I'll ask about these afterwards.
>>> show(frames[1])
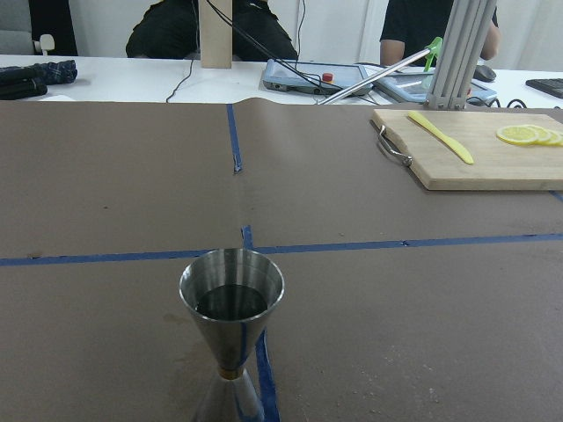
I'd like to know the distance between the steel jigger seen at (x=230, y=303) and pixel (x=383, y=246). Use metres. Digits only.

0.233

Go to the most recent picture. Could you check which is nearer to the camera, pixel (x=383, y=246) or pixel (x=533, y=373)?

pixel (x=533, y=373)

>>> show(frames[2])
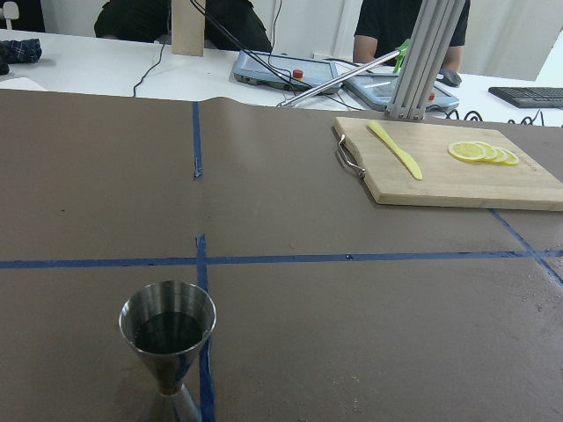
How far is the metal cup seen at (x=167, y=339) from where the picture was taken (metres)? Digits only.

0.233

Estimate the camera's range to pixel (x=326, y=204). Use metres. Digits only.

0.517

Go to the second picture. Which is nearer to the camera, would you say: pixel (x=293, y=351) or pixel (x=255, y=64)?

pixel (x=293, y=351)

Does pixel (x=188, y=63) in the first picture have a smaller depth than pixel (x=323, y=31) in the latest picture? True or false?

True

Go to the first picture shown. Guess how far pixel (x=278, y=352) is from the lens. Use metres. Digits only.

0.296

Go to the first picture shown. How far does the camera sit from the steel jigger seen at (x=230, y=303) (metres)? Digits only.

0.211

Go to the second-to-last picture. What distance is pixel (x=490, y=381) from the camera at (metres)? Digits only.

0.288

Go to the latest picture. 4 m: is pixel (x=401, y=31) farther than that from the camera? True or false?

False

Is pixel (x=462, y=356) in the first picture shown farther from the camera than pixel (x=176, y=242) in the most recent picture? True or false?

False

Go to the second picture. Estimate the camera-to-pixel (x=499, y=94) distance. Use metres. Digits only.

1.369

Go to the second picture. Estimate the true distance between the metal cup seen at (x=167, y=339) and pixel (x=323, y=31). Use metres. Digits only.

2.626

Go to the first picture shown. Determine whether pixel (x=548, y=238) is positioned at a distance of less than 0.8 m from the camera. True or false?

True

